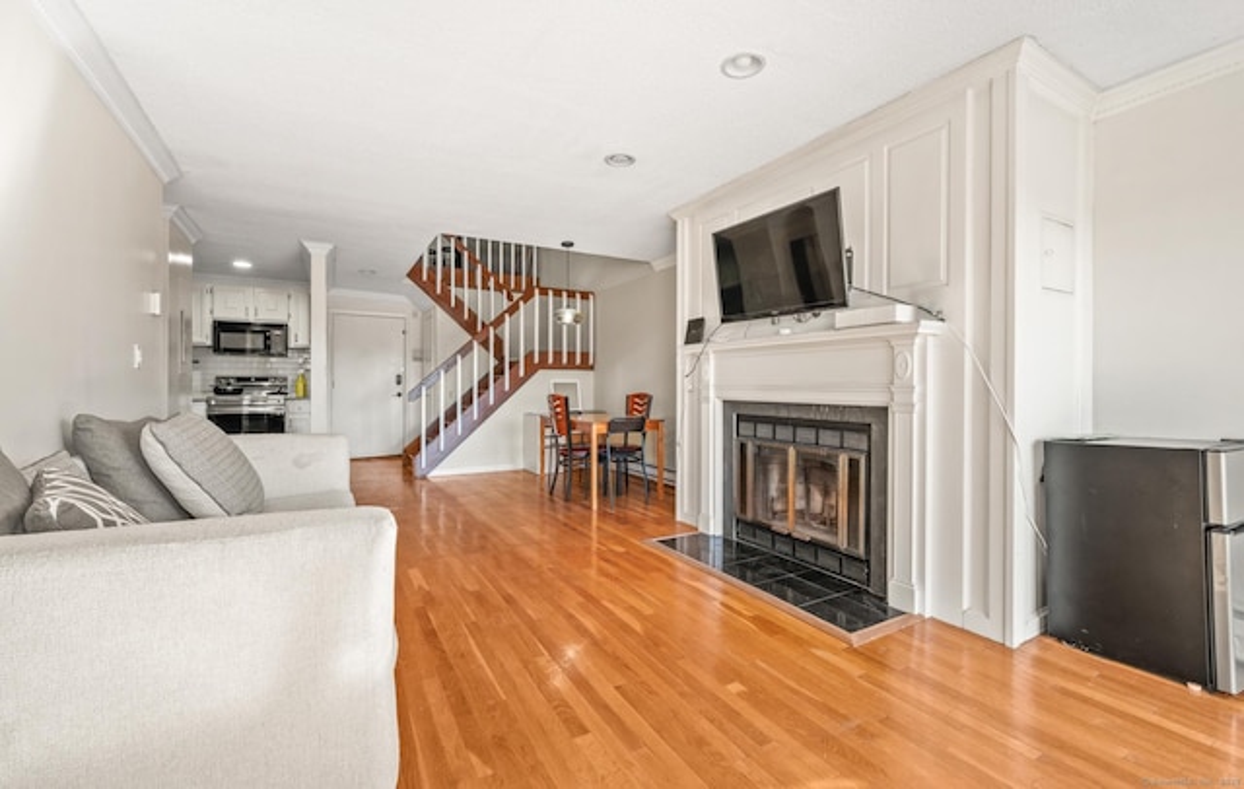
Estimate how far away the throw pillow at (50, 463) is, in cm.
161.1
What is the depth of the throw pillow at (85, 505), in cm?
119.9
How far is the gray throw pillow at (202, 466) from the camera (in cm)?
162.3
